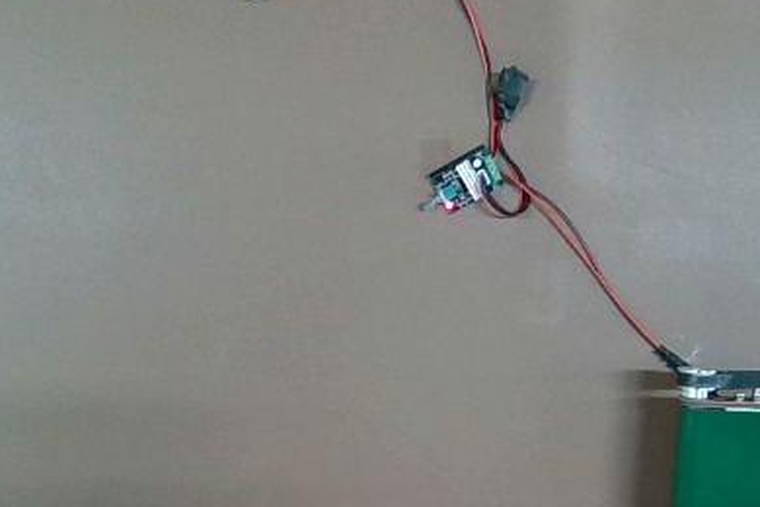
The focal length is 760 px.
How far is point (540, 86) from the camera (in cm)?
58.5
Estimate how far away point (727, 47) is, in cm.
58.8
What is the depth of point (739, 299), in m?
0.611
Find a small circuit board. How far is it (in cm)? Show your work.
Position in the image: (470, 176)
Endpoints: (421, 206), (495, 163)
Apparent size = sqrt((495 - 421)**2 + (206 - 163)**2) = 86 px
Real size ~ 6.6 cm
Distance = focal length * real size / apparent size = 760 * 6.6 / 86 = 58.3 cm
